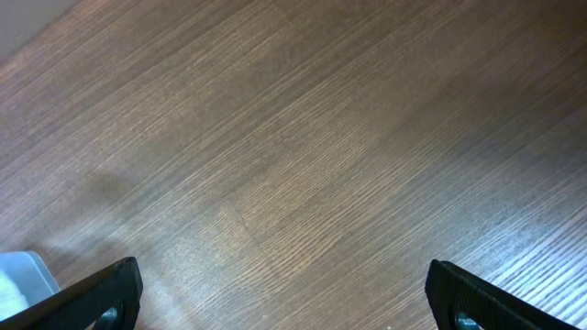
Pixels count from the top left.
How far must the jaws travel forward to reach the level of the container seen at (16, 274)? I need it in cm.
about 14.0 cm
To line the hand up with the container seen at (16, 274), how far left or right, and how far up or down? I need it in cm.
26.4 cm to the left / 14.4 cm down
